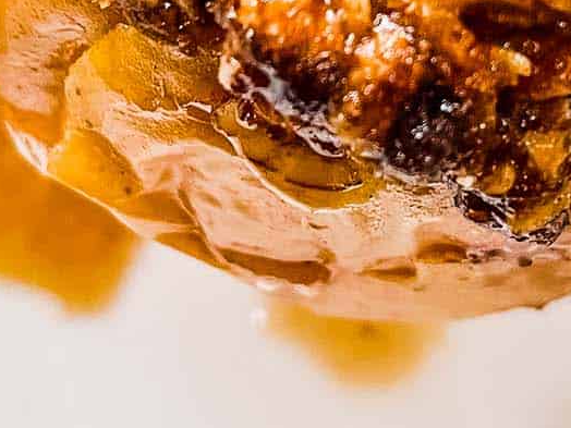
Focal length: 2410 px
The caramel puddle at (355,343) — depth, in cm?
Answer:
The caramel puddle at (355,343) sits about 20.9 cm away.
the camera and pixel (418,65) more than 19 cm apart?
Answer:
no
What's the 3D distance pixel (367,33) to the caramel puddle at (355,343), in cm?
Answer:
It comes to 7.6 cm.
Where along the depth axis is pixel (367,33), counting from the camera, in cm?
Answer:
Close to 13.9 cm.
